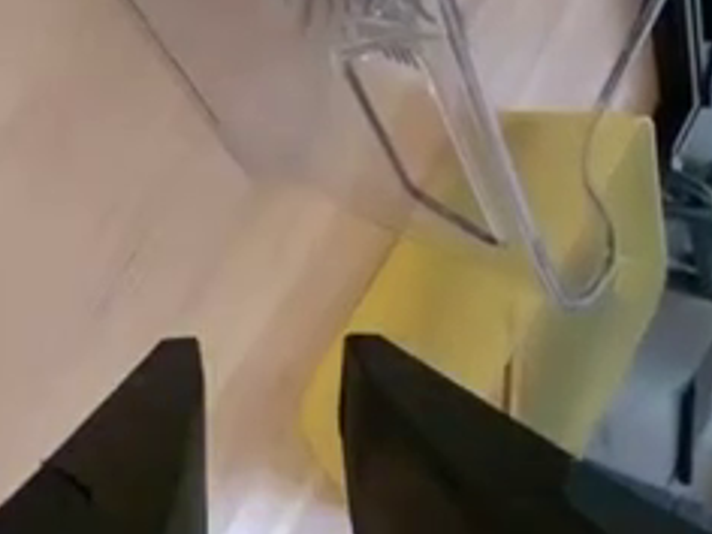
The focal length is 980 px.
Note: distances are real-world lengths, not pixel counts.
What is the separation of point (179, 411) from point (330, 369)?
0.995 ft

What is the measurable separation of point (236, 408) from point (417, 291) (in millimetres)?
90

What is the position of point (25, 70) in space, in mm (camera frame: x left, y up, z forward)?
(80, 48, 228)

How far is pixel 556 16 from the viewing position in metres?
0.484

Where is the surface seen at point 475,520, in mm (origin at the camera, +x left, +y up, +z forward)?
(-8, -18, 73)

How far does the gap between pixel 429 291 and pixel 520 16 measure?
142 mm

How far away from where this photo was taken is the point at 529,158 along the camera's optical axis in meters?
0.431

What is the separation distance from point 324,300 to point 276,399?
0.137 feet

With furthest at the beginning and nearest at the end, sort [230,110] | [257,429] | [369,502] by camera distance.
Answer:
[257,429]
[230,110]
[369,502]

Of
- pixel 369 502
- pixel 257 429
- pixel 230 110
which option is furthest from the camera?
pixel 257 429

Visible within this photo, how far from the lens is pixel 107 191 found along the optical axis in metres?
0.263

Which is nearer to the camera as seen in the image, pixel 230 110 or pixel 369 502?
pixel 369 502

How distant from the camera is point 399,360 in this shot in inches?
3.90

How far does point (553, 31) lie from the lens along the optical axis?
48.6 centimetres

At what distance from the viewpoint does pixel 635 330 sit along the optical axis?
500mm

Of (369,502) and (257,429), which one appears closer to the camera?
(369,502)

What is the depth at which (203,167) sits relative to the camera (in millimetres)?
295

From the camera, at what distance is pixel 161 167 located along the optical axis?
0.279m

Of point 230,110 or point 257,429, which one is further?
point 257,429

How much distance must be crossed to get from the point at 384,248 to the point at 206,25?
0.151 m

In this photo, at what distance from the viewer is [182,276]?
30.1 centimetres

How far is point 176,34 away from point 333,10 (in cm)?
7.7

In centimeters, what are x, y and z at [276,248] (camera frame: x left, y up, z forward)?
(2.9, 0.6, 34.1)
